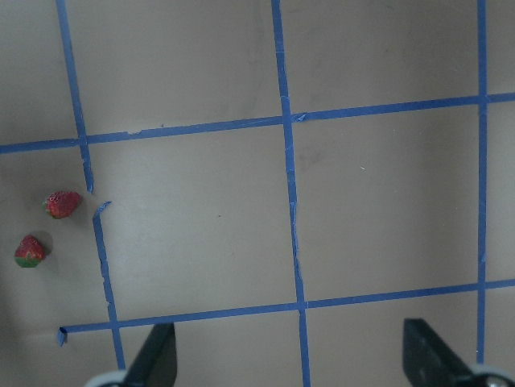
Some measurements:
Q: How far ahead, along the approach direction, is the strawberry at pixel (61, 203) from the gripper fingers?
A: 10.8 inches or so.
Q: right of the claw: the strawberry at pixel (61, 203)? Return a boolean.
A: False
